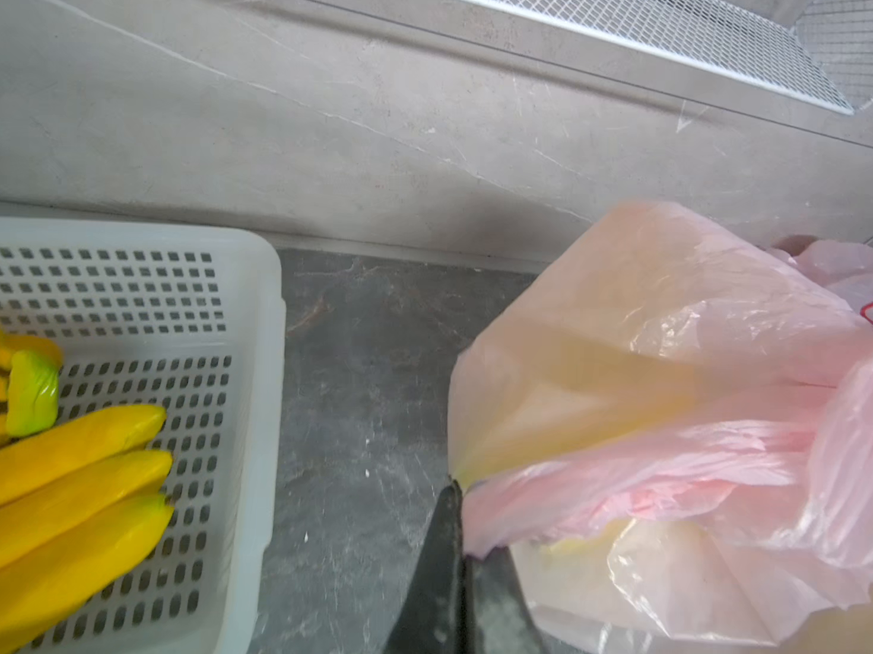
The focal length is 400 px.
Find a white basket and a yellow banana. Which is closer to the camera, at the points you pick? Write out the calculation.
White basket: pixel (159, 306), depth ≈ 32.1 cm
Yellow banana: pixel (131, 427), depth ≈ 24.8 cm
Depths: 24.8 < 32.1
Answer: yellow banana
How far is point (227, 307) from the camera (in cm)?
33.2
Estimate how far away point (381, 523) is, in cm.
31.1
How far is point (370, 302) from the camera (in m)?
0.421
